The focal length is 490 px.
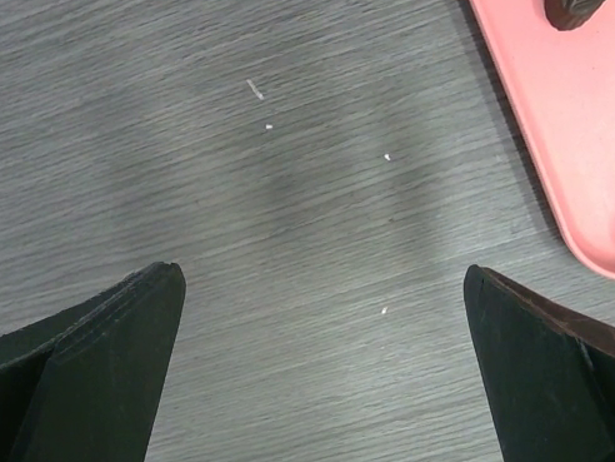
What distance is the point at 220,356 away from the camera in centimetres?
24.8

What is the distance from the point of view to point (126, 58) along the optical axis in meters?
0.23

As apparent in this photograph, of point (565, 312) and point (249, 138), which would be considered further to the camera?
point (249, 138)

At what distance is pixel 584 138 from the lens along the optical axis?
0.21 meters

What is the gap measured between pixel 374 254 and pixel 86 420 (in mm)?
155

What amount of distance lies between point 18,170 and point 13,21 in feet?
0.23

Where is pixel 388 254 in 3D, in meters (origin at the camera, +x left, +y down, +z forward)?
(-0.038, 0.011, 0.229)

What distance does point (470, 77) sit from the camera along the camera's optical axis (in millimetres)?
210

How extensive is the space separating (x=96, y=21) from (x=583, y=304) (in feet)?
0.85

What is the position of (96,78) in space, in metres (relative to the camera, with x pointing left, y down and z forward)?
(0.097, -0.071, 0.229)

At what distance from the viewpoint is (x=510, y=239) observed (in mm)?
221

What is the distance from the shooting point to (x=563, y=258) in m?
0.22

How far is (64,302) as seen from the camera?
25.1 cm

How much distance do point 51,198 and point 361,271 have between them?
0.15 m

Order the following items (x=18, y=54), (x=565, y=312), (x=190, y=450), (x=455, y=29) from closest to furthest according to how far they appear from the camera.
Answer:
(x=565, y=312), (x=455, y=29), (x=18, y=54), (x=190, y=450)

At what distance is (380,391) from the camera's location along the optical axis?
242 mm

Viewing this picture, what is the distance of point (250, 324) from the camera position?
24.3 centimetres

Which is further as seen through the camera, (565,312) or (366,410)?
(366,410)

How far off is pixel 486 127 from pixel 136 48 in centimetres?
16.2

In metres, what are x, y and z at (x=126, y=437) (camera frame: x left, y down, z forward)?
(0.040, 0.046, 0.113)

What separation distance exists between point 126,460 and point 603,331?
104mm

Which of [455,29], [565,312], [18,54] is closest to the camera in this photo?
[565,312]

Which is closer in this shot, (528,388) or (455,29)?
(528,388)
